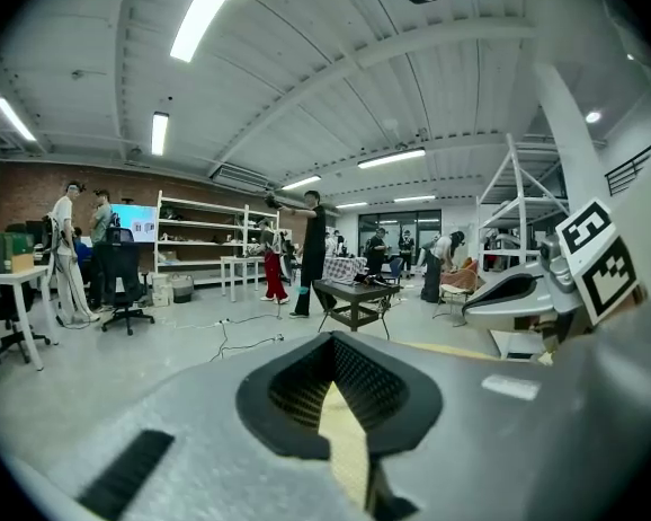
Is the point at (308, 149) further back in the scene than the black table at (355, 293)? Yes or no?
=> yes
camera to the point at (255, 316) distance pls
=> Its depth is about 227.2cm.
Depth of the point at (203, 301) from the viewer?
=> About 255.0cm from the camera.
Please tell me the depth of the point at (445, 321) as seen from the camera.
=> I'd estimate 210.7cm.
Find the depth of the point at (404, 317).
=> Approximately 238.5cm.
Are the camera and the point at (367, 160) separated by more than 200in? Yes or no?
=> no
